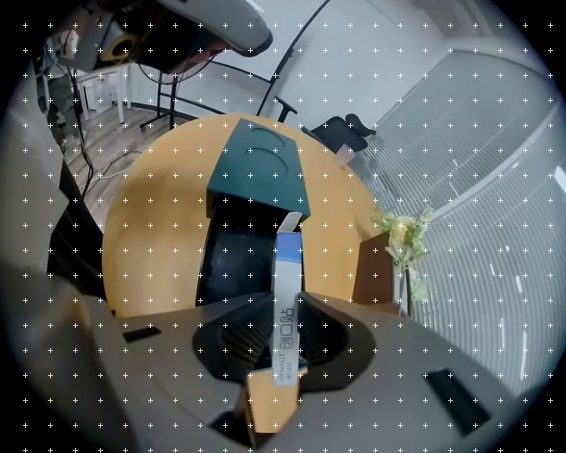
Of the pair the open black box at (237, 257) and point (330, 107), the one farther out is point (330, 107).
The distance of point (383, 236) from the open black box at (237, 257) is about 14 inches.
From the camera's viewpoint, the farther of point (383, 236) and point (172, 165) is point (383, 236).
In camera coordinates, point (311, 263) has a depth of 10 inches.
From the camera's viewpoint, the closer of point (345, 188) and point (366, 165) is point (345, 188).
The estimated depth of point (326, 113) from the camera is 42 inches.
